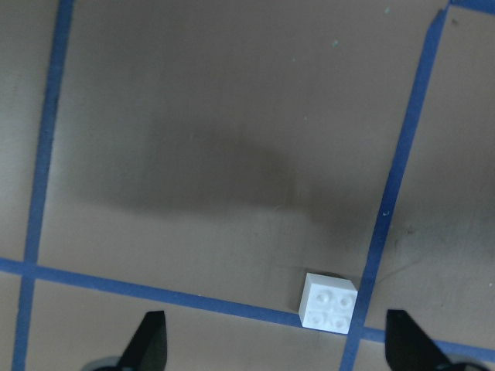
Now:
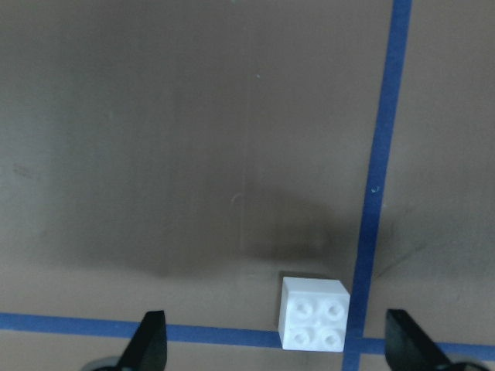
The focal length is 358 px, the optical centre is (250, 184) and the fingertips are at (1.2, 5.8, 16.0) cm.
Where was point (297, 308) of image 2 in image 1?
[316, 296]
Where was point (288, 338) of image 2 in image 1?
[307, 319]
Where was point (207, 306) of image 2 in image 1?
[245, 288]
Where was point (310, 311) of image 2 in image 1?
[326, 300]
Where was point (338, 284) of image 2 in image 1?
[349, 282]
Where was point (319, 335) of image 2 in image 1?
[331, 319]
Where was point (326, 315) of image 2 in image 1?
[338, 305]
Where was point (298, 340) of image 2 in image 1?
[314, 321]
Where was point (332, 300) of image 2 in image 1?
[344, 294]
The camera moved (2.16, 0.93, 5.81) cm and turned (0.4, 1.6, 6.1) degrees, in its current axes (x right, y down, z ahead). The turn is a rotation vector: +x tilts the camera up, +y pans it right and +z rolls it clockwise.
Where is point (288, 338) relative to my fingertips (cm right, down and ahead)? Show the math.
Match in image 1: (307, 319)
Lens distortion: small
Corrected for the turn = (307, 319) rotated by (-0.4, -1.6, -6.1) degrees = (311, 315)
Parallax in x = 311 − 288 = 23 px
Pixels from centre = 311 − 250 = 61 px
Depth = (focal length × move right − pixels from centre × move ahead) ÷ parallax = (358 × 2.16 − 61 × 5.81) ÷ 23 = (773.28 − 354.41) ÷ 23 = 418.87 ÷ 23 = 18.2 cm
Right of the camera = (x − centre x) × depth ÷ focal length = (288 − 250) × 18.2 ÷ 358 = 1.9 cm
Down from the camera = (y − centre y) × depth ÷ focal length = (338 − 184) × 18.2 ÷ 358 = 7.8 cm
From the fingertips = (right, down, depth) − fingertips = (1.9, 7.8, 18.2) − (1.2, 5.8, 16.0) = (0.7, 2.0, 2.2) cm
Would the fingertips close on that exact spot? no
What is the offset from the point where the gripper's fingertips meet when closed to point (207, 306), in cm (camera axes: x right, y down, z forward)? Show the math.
Match in image 1: (245, 288)
Lens distortion: small
Corrected for the turn = (245, 288) rotated by (-0.4, -1.6, -6.1) degrees = (246, 291)
Parallax in x = 246 − 207 = 39 px
Pixels from centre = 246 − 250 = -4 px
Depth = (focal length × move right − pixels from centre × move ahead) ÷ parallax = (358 × 2.16 − (-4) × 5.81) ÷ 39 = (773.28 − (-23.24)) ÷ 39 = 796.52 ÷ 39 = 20.4 cm
Right of the camera = (x − centre x) × depth ÷ focal length = (207 − 250) × 20.4 ÷ 358 = -2.5 cm
Down from the camera = (y − centre y) × depth ÷ focal length = (306 − 184) × 20.4 ÷ 358 = 7.0 cm
From the fingertips = (right, down, depth) − fingertips = (-2.5, 7.0, 20.4) − (1.2, 5.8, 16.0) = (-3.7, 1.2, 4.4) cm
Would the fingertips close on that exact spot? no
